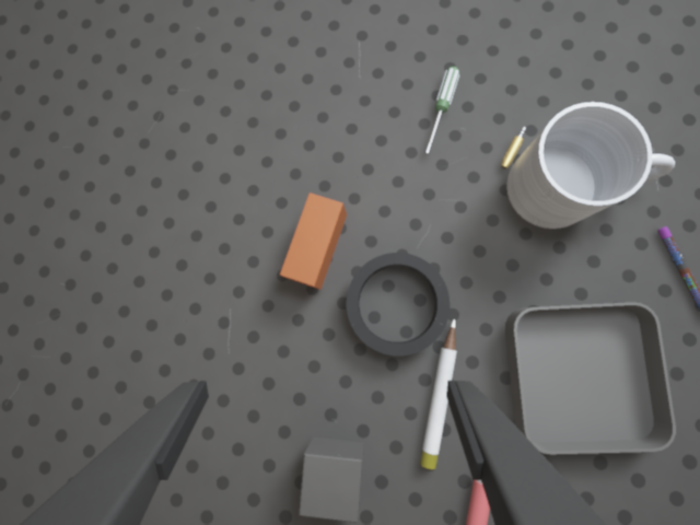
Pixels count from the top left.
the camera and the tray at (590, 378) more than 20 centimetres apart? Answer: yes
Where along the depth axis is the plug at (512, 150), counting from the camera? Answer: 40.7 centimetres
If I drew a straight line from pixel (14, 454) to the tray at (590, 378), how long would it be? Answer: 58.6 centimetres
Judging by depth only, is the marker at (439, 401) nearer to the viewer than pixel (224, 213)? Answer: yes
How far from the cube at (331, 479) is the block at (314, 241)? Answer: 20.9 centimetres
How far is the plug at (512, 150) located from the mug at (582, 165)? Answer: 7.2 centimetres
please estimate depth for the cube at (331, 479) Answer: 34.0 centimetres
Give me the range from the camera to pixel (294, 21). Answer: 45.8 centimetres
